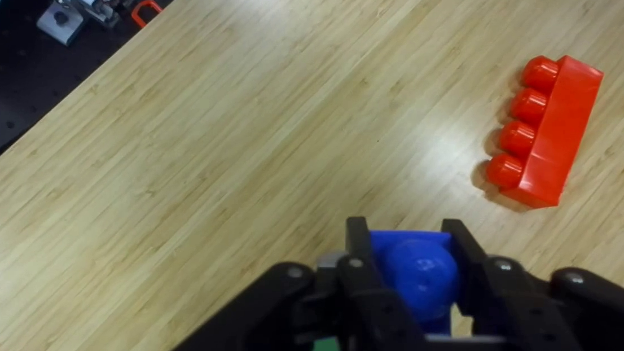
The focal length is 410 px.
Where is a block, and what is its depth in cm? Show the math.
Position in the image: (539, 139)
Endpoints: (517, 200), (570, 57)
Span in the image = √((570 - 517)² + (200 - 57)²) = 153 px
Actual span ≈ 12.9 cm
Depth = focal length × actual span / span in the image = 410 × 12.9 / 153 = 34.6 cm
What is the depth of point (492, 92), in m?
0.375
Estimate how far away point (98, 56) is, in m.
0.405
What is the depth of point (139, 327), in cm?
32.4
